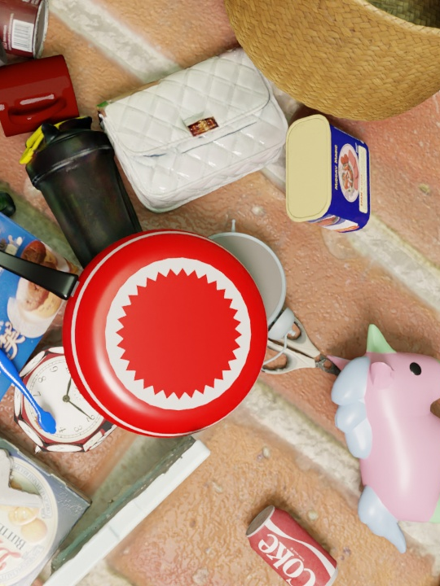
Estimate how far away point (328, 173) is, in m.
0.815
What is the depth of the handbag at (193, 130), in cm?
84.1
